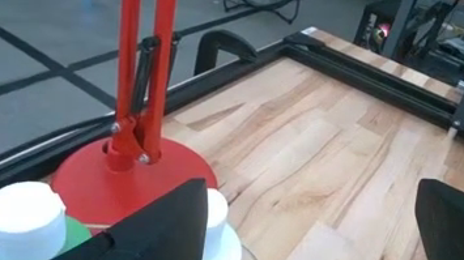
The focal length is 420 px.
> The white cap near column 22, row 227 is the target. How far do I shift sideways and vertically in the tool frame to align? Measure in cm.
10.6 cm left, 3.5 cm down
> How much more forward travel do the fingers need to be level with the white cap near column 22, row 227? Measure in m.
0.035 m
